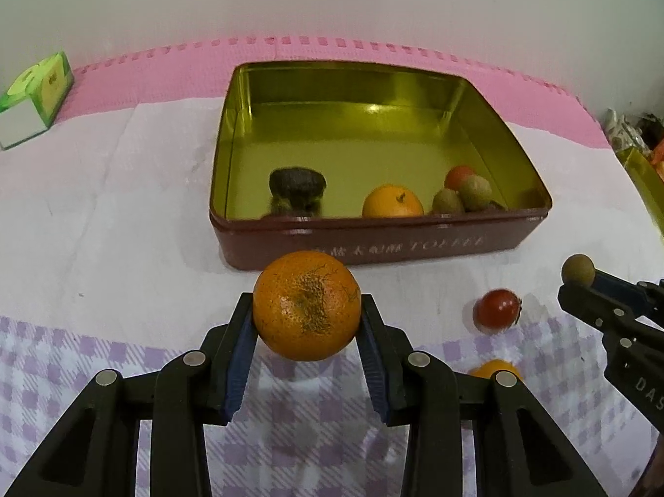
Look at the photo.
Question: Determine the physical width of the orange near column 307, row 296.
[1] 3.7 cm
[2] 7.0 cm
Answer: 1

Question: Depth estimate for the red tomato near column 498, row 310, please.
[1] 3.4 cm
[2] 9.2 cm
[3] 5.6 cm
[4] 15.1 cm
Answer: 4

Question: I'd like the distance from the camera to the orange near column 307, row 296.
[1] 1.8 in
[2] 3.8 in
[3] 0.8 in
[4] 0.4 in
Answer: 2

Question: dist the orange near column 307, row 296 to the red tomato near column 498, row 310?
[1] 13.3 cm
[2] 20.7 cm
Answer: 1

